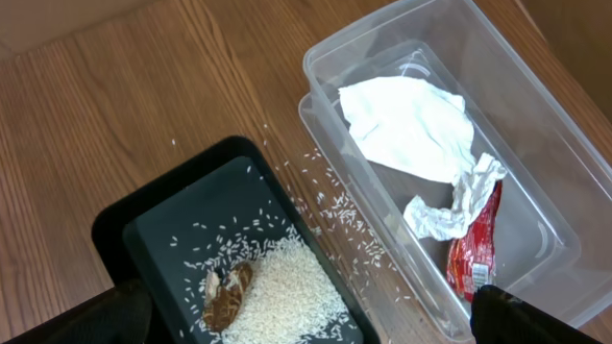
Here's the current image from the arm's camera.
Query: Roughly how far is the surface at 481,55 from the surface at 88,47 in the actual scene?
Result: roughly 479 mm
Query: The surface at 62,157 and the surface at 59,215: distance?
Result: roughly 68 mm
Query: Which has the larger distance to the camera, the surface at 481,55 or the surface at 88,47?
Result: the surface at 88,47
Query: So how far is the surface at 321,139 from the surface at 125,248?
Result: roughly 251 mm
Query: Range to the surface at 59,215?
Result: roughly 382 mm
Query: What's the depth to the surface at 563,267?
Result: roughly 362 mm
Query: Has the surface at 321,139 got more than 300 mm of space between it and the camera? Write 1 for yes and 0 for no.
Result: 1
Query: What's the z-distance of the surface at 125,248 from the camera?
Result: roughly 369 mm
